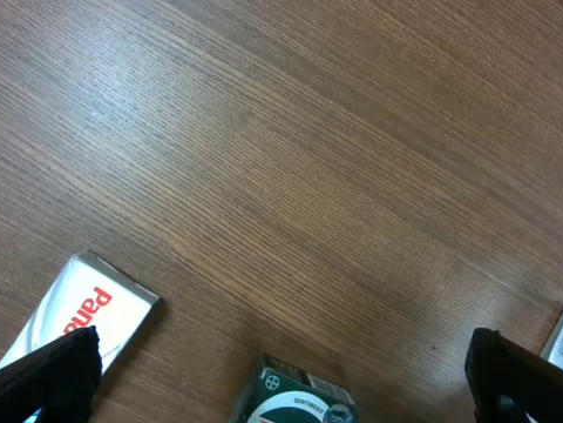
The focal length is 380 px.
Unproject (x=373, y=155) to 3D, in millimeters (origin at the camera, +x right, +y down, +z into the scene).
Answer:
(59, -36, 243)

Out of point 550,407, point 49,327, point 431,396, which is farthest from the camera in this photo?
point 431,396

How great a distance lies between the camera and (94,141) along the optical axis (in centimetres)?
22.4

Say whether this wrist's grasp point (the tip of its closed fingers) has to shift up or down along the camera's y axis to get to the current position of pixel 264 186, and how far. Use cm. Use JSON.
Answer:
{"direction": "up", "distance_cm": 4.9}

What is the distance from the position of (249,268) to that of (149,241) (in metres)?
0.062

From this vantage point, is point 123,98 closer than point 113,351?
No

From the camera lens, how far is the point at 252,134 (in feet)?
0.768

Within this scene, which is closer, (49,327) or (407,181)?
(49,327)

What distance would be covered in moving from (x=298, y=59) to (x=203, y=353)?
190mm

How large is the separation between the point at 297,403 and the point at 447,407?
0.112m

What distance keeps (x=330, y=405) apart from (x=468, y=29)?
0.827ft

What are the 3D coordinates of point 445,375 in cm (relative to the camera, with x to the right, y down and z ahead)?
(10.9, 10.9, 25.1)

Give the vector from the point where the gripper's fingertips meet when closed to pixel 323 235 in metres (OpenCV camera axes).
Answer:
(0.026, -0.019, 0.145)

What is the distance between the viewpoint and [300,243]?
0.238 meters

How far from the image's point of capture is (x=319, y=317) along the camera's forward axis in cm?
24.1

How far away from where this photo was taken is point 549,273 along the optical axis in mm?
258

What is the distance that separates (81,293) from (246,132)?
12.8cm

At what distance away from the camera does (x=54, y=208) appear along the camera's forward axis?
0.728 ft

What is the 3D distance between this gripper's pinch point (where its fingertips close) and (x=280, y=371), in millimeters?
137

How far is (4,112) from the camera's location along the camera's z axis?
218 mm

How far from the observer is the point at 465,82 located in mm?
249

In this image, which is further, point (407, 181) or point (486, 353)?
point (407, 181)

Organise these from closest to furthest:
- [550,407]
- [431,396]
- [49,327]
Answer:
[550,407]
[49,327]
[431,396]

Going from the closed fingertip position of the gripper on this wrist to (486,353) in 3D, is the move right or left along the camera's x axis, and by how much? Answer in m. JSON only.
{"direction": "right", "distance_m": 0.047}

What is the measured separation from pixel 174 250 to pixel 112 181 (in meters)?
0.055

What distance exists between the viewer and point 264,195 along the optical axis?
235mm

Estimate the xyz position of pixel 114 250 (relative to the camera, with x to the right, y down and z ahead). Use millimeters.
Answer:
(-99, 23, 226)
